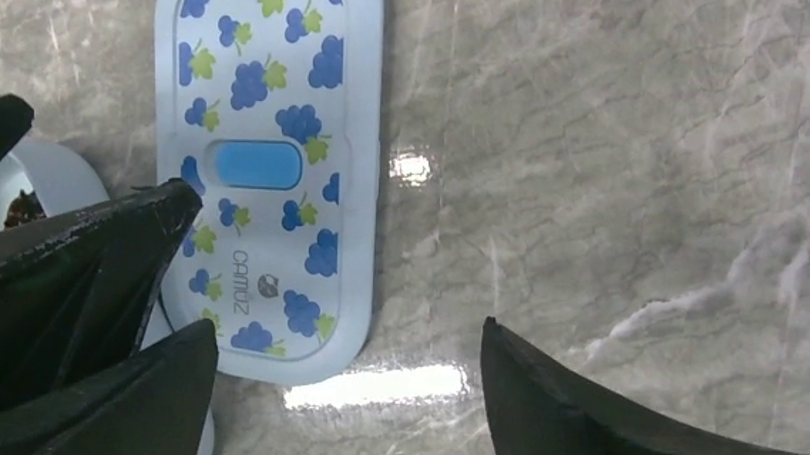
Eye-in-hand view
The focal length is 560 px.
[request] Does the grape-print lid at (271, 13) sit on the left-hand side of the gripper in this picture? Yes or no?
[reply] Yes.
[request] How far is the grape-print lid in front of your fingers, counting only the gripper's forward direction?
[reply] 13.4 centimetres.
